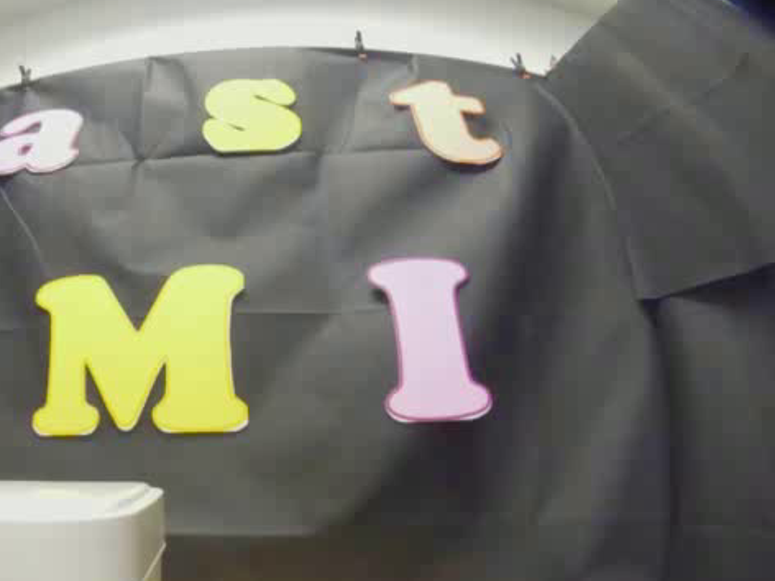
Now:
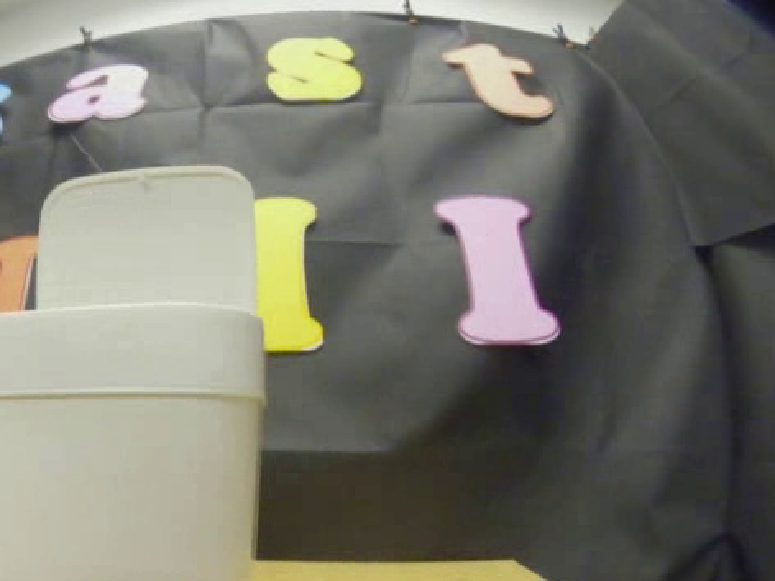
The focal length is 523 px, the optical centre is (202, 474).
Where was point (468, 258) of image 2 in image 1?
[400, 328]
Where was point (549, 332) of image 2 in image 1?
[480, 406]
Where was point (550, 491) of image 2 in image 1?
[478, 563]
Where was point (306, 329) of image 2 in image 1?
[230, 409]
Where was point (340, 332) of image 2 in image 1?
[265, 411]
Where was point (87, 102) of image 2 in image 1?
[19, 152]
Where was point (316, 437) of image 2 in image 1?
[235, 520]
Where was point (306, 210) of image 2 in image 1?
[233, 279]
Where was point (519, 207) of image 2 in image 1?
[456, 269]
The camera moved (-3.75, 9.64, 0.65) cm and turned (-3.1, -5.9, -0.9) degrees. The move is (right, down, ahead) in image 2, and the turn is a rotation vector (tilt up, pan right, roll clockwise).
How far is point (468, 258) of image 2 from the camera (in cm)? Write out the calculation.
In image 1: (400, 328)
Lens distortion: too large to triangulate
Estimated depth ≈ 66.9 cm
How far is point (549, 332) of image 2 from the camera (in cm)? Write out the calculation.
In image 1: (480, 406)
Lens distortion: too large to triangulate
Estimated depth ≈ 63.4 cm
